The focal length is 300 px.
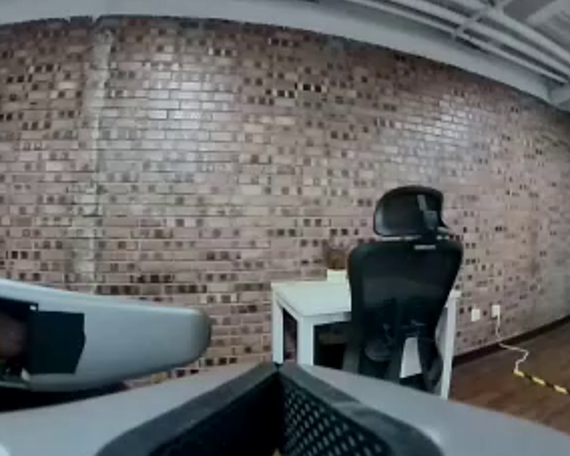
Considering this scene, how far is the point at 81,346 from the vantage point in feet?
0.283

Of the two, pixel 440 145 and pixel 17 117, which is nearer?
pixel 17 117

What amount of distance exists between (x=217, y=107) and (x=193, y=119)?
0.511 feet

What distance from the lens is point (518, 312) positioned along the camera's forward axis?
2.233 metres

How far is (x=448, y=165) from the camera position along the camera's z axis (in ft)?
6.696

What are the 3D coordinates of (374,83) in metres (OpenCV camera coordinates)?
(0.611, -0.980, 1.898)

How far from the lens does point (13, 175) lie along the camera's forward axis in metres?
1.349

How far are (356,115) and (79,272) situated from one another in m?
1.885

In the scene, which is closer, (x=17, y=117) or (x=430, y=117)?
(x=17, y=117)

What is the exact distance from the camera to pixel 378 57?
6.277 feet

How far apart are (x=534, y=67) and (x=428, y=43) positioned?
3.715ft

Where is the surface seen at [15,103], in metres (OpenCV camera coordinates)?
(-1.574, -0.707, 1.338)

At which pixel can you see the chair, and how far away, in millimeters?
[404, 292], 1093 millimeters

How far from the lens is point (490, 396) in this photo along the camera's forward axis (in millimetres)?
1564

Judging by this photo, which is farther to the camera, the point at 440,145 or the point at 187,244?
the point at 440,145

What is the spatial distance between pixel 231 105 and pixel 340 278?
1.153 metres

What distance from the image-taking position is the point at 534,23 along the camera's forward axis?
1695 mm

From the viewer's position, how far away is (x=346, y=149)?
1.833 metres
